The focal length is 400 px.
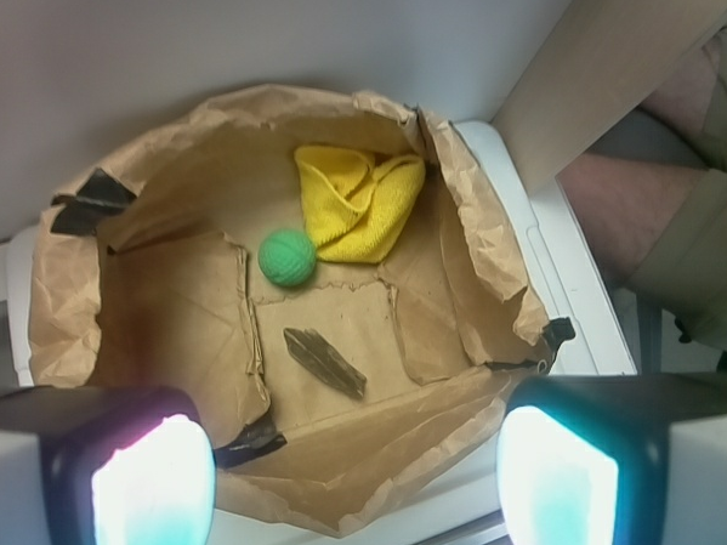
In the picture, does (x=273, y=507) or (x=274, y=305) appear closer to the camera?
(x=273, y=507)

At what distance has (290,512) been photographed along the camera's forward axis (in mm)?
146

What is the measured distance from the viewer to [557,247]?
324 millimetres

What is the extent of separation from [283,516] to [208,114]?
198mm

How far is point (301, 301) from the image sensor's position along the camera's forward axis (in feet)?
0.982

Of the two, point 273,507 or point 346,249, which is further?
point 346,249

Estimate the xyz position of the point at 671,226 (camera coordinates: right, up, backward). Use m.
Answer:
(0.304, 0.045, -0.386)

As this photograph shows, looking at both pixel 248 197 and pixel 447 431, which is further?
pixel 248 197

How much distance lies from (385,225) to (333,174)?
0.177 ft

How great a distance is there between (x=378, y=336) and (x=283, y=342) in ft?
0.230

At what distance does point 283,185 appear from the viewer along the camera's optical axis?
30.1cm

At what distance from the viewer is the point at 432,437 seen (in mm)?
175

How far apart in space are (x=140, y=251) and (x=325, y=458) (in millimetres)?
201

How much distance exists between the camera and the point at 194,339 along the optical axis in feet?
0.913

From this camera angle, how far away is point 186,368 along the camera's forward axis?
0.272 m

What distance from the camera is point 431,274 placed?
12.26 inches

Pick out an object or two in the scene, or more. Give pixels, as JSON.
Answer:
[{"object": "yellow cloth", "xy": [357, 202]}]

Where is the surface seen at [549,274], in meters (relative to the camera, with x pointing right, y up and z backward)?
(0.145, -0.002, -0.316)
